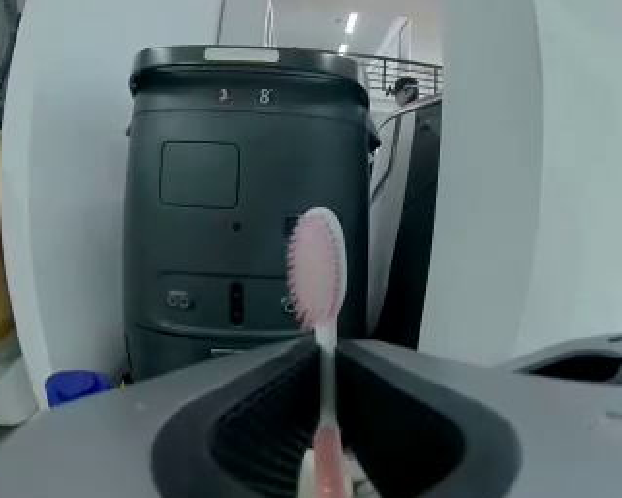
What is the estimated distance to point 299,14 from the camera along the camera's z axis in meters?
4.355

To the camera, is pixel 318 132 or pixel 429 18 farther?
pixel 429 18

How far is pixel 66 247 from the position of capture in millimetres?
546

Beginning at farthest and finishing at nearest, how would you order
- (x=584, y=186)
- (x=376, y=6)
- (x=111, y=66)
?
(x=376, y=6)
(x=111, y=66)
(x=584, y=186)

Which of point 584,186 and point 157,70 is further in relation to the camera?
point 157,70

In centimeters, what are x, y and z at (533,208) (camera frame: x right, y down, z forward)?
(22.5, -3.3, 25.1)

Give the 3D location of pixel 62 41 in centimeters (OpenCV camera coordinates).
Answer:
(-51.8, -39.7, 39.5)

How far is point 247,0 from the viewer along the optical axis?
1267 millimetres

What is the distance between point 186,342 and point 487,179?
23.76 inches

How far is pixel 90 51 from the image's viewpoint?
480 mm

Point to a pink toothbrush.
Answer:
[316, 266]

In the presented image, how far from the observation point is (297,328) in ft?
1.958

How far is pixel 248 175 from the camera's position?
517 mm

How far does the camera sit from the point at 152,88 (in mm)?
477

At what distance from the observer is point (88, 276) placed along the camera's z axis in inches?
24.61

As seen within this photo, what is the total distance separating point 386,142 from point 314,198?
507mm

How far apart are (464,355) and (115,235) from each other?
0.837 m

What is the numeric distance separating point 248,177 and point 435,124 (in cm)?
48.3
